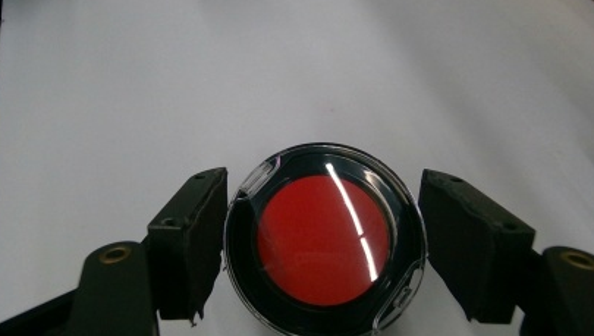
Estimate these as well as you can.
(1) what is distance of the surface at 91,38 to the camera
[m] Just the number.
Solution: 0.194
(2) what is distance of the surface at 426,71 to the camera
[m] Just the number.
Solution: 0.169
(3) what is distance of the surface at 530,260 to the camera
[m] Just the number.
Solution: 0.067
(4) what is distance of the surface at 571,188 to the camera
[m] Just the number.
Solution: 0.137
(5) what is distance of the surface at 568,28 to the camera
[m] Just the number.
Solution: 0.178
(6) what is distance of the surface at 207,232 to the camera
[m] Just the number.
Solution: 0.079
